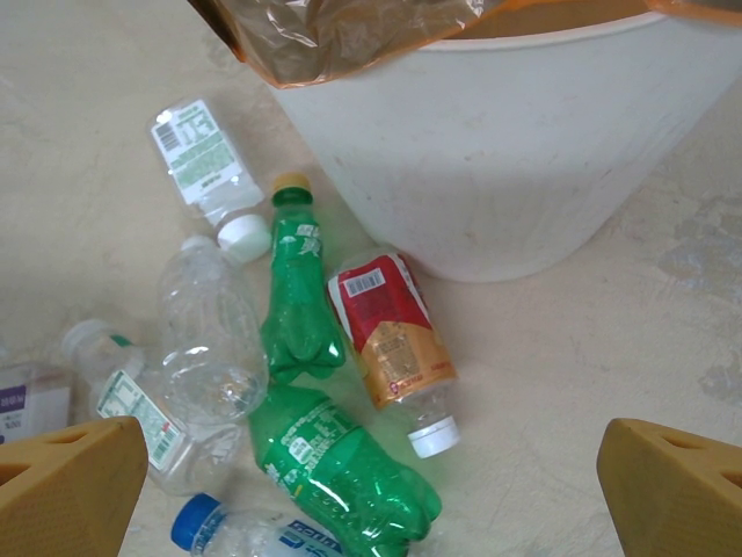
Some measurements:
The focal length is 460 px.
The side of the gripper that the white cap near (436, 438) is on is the right.
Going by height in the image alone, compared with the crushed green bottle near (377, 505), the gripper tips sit higher.
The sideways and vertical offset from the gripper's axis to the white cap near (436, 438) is 4 cm to the right and 14 cm down.
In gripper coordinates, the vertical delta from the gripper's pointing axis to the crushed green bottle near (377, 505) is 16 cm down.
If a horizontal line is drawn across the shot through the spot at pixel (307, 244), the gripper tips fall below it.
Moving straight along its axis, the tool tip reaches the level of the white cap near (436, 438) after 13 cm.
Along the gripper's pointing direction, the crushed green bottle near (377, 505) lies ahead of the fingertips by 10 cm.
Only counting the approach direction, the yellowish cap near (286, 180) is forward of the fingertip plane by 28 cm.
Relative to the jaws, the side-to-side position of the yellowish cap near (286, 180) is 7 cm to the left.
